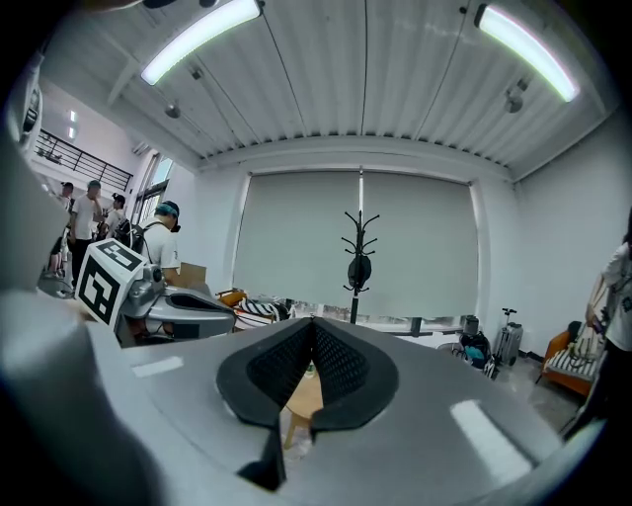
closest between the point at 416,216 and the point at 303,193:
the point at 416,216
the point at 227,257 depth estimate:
1.93 metres
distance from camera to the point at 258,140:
1.82 metres
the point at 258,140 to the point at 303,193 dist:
1.06 metres
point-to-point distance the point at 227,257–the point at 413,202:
2.61 metres
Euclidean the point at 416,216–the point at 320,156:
1.46 metres
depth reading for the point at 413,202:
1.66 metres
